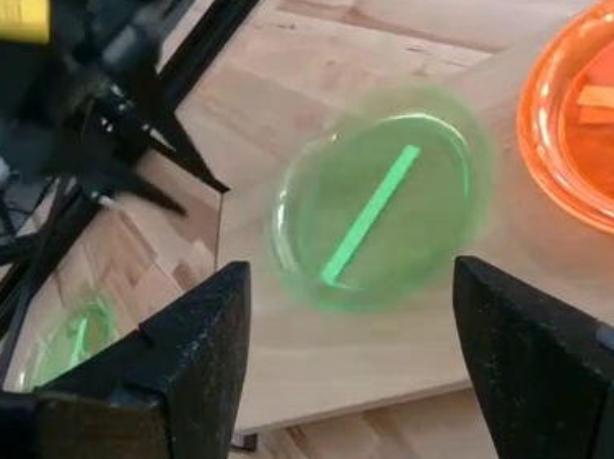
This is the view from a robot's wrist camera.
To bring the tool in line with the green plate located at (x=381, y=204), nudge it right.
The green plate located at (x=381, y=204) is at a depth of 34.1cm.
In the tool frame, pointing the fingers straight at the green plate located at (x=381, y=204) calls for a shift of 4.0cm right and 7.2cm down.
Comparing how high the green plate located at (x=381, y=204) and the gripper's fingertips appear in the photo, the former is higher.
